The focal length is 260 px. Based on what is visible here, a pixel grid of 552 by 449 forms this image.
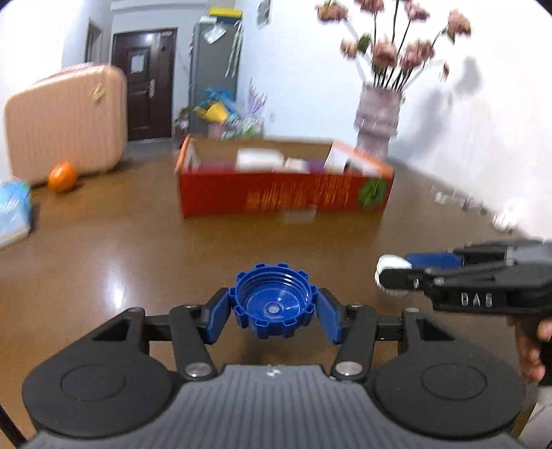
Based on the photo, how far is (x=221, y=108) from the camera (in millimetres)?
2476

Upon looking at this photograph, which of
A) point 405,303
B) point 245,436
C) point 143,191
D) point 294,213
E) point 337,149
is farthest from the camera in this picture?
point 337,149

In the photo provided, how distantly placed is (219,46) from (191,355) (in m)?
3.273

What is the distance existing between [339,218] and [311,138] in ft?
3.991

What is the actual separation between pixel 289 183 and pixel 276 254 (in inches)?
4.21

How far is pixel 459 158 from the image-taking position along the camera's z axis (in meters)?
0.622

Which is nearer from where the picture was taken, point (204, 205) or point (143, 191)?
point (204, 205)

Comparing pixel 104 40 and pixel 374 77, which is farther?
pixel 104 40

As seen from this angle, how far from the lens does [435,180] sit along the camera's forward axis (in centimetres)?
68.2

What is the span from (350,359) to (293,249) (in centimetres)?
23.4

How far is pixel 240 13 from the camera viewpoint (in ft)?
7.621

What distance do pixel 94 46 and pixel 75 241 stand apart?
4.190m

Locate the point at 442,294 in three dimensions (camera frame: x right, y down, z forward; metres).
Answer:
(0.110, 0.042, 0.140)

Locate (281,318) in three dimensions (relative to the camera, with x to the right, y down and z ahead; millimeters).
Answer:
(3, 48, 136)

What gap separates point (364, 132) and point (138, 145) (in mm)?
4310

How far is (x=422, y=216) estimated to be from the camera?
428mm

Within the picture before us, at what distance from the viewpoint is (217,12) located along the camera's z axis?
2260 mm

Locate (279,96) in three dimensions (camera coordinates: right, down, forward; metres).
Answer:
(0.035, -1.013, 1.773)

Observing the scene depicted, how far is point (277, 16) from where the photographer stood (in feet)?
5.135

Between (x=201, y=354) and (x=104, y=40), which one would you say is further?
(x=104, y=40)

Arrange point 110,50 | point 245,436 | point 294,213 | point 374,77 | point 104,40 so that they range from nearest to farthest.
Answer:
point 245,436 → point 294,213 → point 374,77 → point 104,40 → point 110,50

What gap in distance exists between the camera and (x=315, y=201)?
36.8 cm

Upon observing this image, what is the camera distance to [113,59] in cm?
310.8
